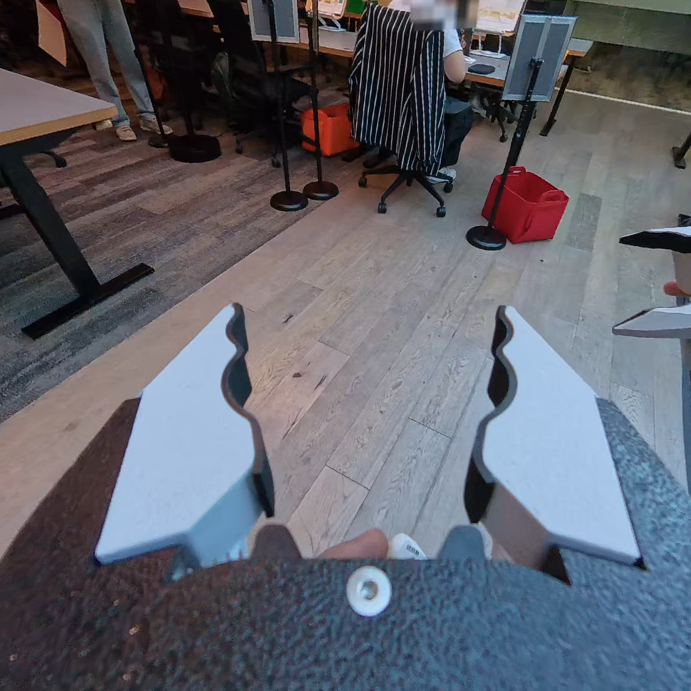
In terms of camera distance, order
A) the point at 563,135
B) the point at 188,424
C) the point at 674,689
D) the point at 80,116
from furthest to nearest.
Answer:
the point at 563,135
the point at 80,116
the point at 188,424
the point at 674,689

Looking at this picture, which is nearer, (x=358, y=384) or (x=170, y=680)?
(x=170, y=680)

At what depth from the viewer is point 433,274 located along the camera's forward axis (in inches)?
76.18

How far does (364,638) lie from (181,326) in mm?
1742

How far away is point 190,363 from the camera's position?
10.2cm

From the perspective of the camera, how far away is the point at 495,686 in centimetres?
4.1

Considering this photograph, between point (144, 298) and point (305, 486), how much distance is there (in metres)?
1.194

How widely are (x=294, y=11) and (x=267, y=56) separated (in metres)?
0.925

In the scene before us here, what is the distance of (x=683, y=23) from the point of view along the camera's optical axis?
4.059m

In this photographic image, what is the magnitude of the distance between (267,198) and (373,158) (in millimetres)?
991

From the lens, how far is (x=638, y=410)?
4.474ft

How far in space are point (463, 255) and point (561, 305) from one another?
59.5 centimetres

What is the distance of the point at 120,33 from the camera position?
2.641m

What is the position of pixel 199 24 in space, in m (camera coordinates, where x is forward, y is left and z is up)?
(2.899, 1.122, 2.507)

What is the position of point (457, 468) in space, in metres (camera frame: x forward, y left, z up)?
(1.202, -0.383, -0.413)

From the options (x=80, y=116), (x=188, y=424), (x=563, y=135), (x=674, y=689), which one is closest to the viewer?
(x=674, y=689)

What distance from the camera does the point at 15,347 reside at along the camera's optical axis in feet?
5.071

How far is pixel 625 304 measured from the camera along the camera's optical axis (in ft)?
5.931

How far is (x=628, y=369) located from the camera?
150.4cm

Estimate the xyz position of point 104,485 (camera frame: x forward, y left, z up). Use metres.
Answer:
(0.072, 0.044, -0.026)

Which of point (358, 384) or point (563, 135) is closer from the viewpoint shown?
point (358, 384)

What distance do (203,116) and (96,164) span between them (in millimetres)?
1274

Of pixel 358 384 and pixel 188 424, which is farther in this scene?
pixel 358 384
